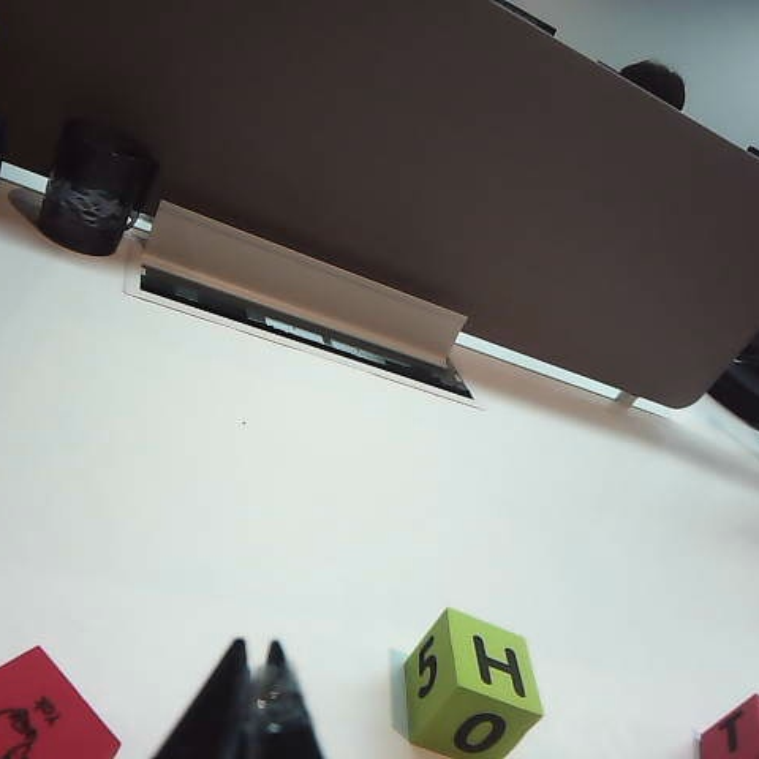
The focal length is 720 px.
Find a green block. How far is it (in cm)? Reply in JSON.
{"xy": [472, 685], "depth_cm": 35.7}
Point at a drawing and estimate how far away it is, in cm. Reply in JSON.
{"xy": [8, 721], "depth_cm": 24.3}
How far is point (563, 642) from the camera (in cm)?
50.1
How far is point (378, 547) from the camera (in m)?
0.496
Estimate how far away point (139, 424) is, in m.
0.492
